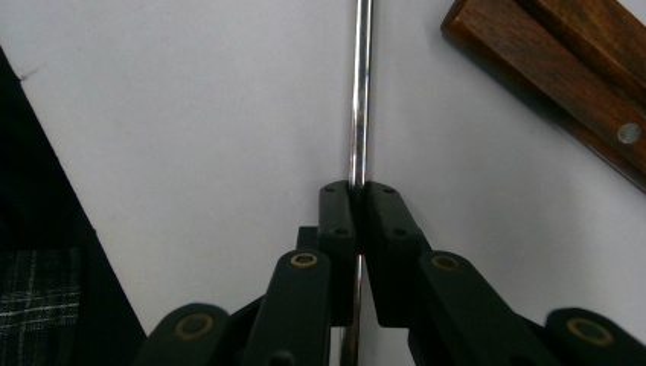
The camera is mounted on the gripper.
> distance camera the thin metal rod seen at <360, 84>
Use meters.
0.10 m
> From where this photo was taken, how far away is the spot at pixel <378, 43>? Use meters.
0.10 m
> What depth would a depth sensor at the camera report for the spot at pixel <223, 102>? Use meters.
0.10 m
